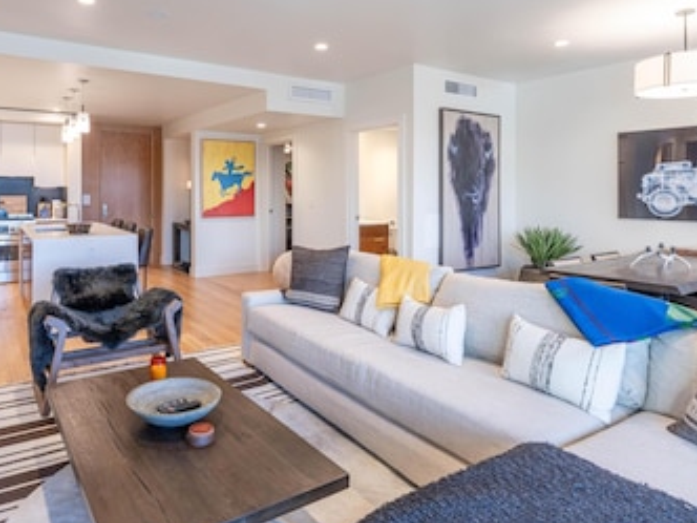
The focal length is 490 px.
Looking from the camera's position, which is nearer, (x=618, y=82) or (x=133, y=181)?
(x=618, y=82)

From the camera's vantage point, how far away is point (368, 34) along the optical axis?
4.14 m

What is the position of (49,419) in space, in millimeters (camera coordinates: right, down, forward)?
(-1706, 871, 2707)

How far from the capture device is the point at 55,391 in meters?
2.20

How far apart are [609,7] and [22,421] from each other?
15.8 ft

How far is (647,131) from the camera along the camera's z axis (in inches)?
218

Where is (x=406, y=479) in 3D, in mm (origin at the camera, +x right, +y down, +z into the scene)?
(216, 928, 2401)

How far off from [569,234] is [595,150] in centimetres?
101

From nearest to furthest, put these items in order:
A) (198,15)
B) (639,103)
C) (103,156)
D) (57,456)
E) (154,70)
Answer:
(57,456) < (198,15) < (154,70) < (639,103) < (103,156)

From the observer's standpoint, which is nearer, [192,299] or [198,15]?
[198,15]

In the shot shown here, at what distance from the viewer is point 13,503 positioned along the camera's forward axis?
6.66 ft

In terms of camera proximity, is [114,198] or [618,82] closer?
[618,82]

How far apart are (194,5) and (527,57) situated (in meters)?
3.52

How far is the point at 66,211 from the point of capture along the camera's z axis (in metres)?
6.64

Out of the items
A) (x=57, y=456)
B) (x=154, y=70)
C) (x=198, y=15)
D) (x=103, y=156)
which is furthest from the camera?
(x=103, y=156)

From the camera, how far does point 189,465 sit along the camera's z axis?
5.60 ft

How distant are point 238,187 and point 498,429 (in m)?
6.17

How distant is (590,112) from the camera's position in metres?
5.95

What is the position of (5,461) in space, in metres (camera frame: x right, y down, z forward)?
(-1.66, 0.94, 2.29)

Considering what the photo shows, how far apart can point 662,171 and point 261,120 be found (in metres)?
4.50

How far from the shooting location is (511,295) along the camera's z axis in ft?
8.88

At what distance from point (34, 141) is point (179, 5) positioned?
4751mm

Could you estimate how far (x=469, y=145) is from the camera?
5.97m
